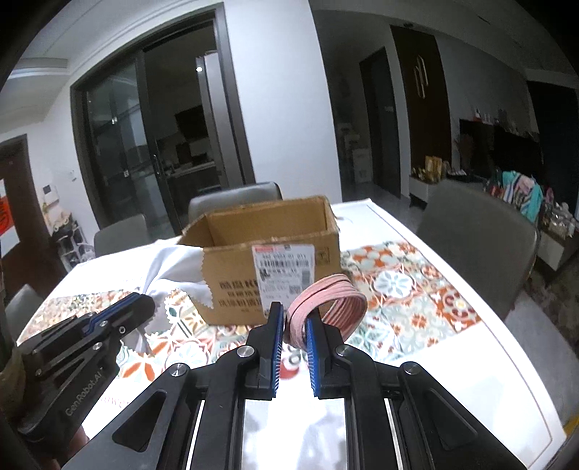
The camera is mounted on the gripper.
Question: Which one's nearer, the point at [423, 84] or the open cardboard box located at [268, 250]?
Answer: The closer one is the open cardboard box located at [268, 250].

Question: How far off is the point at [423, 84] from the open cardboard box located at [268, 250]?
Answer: Roughly 2.725 meters.

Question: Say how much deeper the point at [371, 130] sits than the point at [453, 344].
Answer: by 2.796 meters

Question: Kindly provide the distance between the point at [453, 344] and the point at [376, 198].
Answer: About 2.850 meters, straight-line.

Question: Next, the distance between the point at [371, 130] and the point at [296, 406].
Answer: About 3.705 meters apart.

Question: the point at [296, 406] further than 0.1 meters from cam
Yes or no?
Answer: Yes.

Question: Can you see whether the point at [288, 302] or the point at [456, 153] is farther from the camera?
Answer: The point at [456, 153] sits farther back.

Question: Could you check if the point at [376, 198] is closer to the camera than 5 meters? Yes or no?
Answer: Yes.

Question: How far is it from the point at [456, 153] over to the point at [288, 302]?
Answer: Approximately 2.963 meters.

